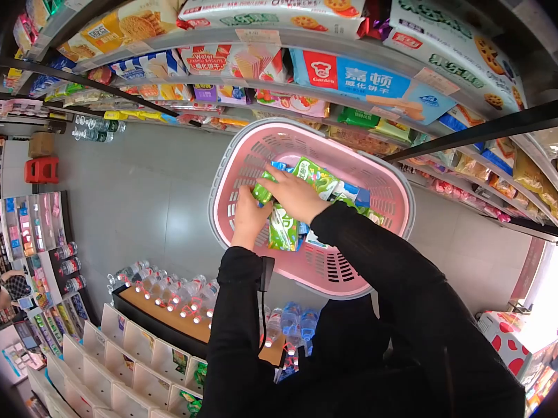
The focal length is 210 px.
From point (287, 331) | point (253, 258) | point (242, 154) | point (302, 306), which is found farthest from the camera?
point (302, 306)

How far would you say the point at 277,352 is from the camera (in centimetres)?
94.2

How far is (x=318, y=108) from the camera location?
0.488 metres

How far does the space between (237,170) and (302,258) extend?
276mm

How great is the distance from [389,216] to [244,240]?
335 millimetres

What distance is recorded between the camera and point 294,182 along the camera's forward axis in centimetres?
39.2

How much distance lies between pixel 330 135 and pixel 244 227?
0.491m

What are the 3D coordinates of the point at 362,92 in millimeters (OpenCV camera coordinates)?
(141, -196, 302)

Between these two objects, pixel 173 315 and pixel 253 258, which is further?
pixel 173 315

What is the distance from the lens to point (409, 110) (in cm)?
29.5

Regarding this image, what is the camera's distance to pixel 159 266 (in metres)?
1.402

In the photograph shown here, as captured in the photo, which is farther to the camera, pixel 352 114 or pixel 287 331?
pixel 287 331

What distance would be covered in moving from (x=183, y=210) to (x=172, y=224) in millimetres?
170

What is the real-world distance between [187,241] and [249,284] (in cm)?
115.0

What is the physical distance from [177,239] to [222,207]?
3.493ft

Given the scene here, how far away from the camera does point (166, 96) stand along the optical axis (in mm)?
546

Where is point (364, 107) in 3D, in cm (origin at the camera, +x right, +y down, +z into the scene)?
(16.2, -19.2, 35.1)

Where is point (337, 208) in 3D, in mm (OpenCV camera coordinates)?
(90, -1, 320)

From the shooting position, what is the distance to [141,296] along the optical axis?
1.070m

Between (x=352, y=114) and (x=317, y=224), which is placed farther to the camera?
(x=352, y=114)

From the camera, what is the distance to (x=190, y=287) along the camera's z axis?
1149 millimetres

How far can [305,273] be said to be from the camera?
47.1 cm

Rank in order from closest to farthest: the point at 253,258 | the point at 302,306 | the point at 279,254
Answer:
the point at 253,258 < the point at 279,254 < the point at 302,306
